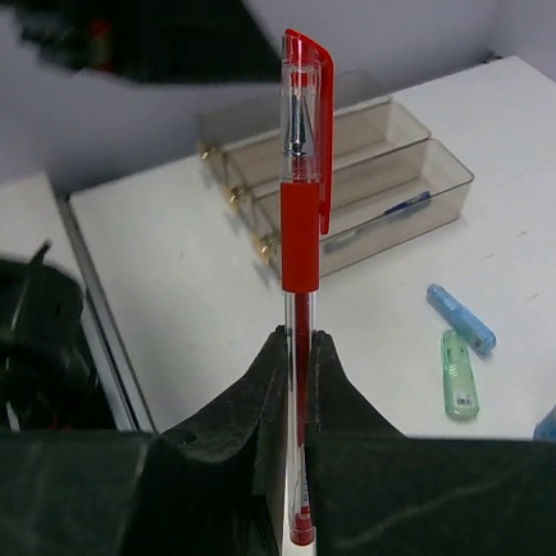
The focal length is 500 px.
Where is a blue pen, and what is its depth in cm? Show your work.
Pixel: (477, 333)
Opposite edges: (429, 286), (491, 349)
Span in pixels = sqrt((491 - 429)**2 + (349 - 286)**2) = 88 px
Physical span ~ 8.5 cm
Distance = focal length * physical span / span in pixels = 500 * 8.5 / 88 = 48.3 cm
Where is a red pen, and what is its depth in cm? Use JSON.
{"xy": [305, 60], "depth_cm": 12.3}
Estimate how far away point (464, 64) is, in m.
0.84
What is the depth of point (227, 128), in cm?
61.1
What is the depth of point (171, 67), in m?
0.20
